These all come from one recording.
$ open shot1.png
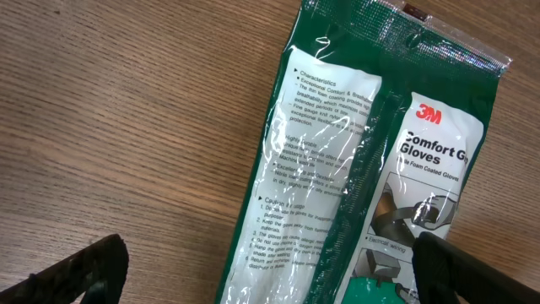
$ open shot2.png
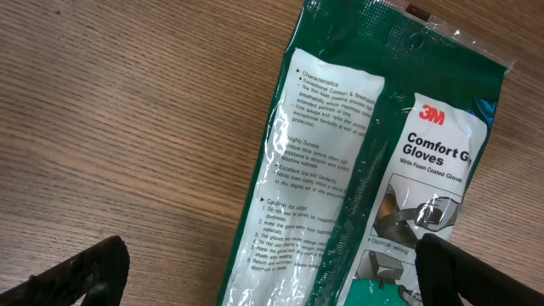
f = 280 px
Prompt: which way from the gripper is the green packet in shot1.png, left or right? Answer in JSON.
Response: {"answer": "right"}

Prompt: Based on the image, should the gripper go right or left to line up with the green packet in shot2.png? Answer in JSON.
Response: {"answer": "right"}

